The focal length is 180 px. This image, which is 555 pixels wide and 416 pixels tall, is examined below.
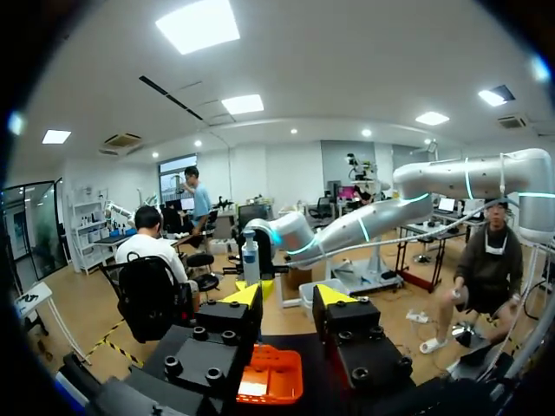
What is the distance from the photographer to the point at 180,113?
2293 millimetres

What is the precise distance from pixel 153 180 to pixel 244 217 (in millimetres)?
4490

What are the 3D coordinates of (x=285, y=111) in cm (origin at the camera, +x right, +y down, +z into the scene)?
(-0.9, -194.6, 300.6)

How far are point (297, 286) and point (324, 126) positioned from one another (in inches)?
130.78

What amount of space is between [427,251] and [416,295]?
1.597 meters

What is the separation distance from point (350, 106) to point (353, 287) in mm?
2950

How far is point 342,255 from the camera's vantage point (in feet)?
10.468

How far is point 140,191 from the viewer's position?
7.125 feet

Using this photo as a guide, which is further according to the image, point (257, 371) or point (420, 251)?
point (420, 251)

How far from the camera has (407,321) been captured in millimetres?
1227

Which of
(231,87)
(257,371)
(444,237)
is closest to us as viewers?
(257,371)

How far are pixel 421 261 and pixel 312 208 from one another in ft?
9.707

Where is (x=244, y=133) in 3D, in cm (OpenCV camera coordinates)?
(-92.5, -187.8, 376.0)

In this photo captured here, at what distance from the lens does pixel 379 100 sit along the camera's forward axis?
236.0 cm

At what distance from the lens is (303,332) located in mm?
1408

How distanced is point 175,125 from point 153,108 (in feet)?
2.911

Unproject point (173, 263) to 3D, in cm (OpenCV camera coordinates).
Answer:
(-69.5, 29.0, 95.1)

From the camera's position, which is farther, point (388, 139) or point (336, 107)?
point (388, 139)

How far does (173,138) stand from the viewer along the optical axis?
3.201 meters

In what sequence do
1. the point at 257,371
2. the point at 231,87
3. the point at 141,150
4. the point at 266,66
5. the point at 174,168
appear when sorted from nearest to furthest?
the point at 257,371 → the point at 266,66 → the point at 231,87 → the point at 141,150 → the point at 174,168

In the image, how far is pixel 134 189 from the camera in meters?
4.024

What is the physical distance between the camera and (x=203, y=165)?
191.07 inches

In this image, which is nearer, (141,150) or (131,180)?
(141,150)
